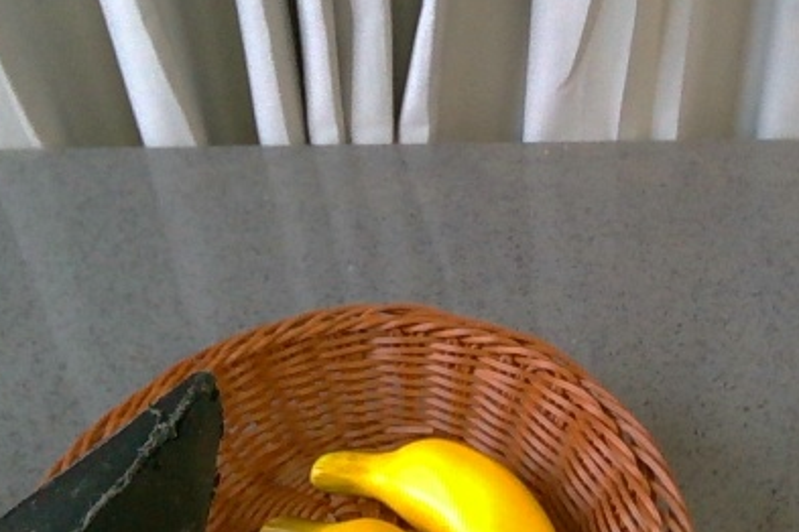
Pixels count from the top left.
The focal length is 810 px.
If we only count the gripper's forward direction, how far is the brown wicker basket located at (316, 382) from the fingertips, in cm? 20.6cm
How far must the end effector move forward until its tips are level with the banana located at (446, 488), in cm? 14.1cm
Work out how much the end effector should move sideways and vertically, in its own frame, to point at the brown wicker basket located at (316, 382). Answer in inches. 3.5in left, 7.1in down
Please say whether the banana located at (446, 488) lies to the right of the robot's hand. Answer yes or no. no
